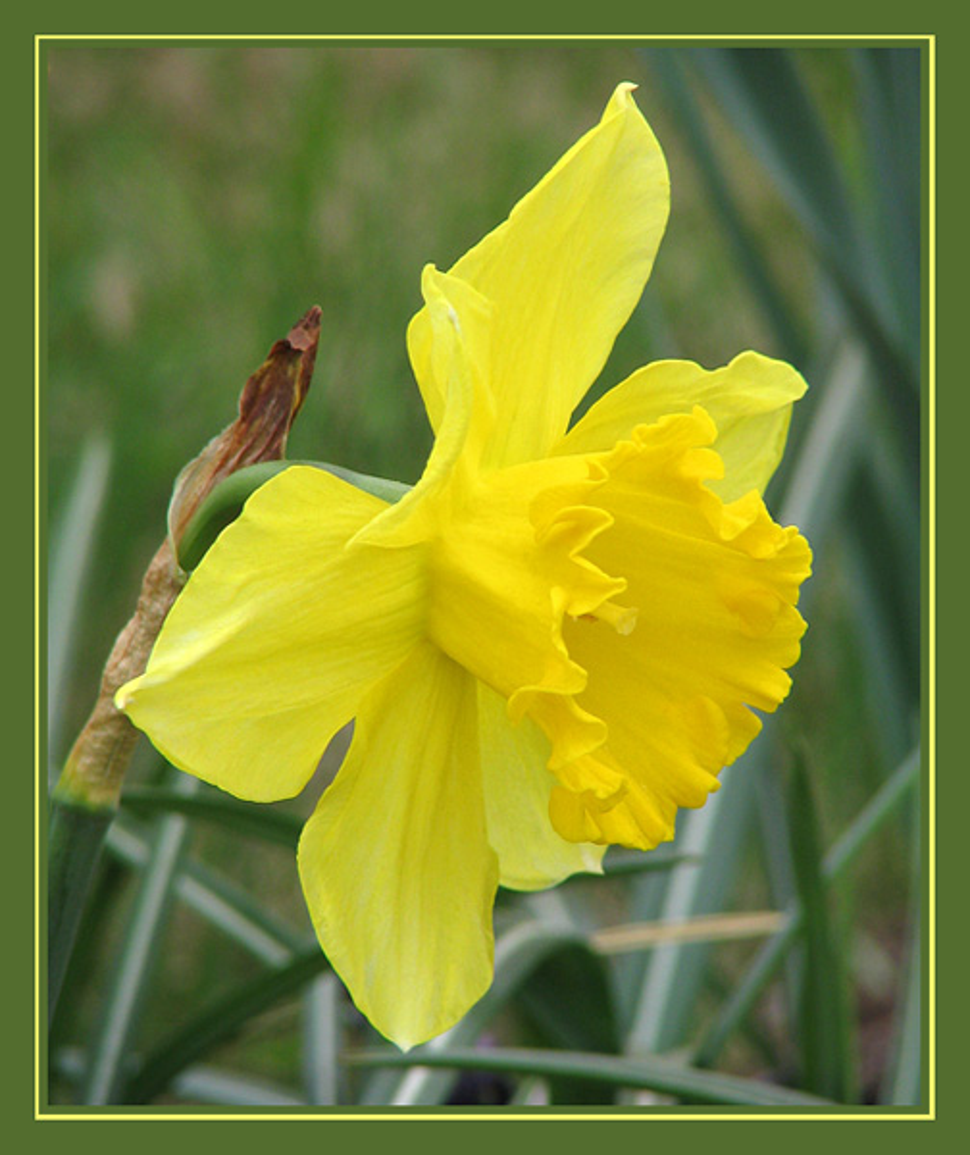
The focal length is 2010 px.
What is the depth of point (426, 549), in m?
0.220
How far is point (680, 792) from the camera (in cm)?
22.4
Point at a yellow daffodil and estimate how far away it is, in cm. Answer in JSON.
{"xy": [503, 601], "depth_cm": 21.7}
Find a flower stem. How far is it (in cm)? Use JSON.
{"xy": [99, 772], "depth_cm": 21.5}
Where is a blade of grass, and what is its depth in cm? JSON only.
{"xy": [607, 1075], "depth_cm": 26.0}
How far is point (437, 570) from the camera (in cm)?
22.1
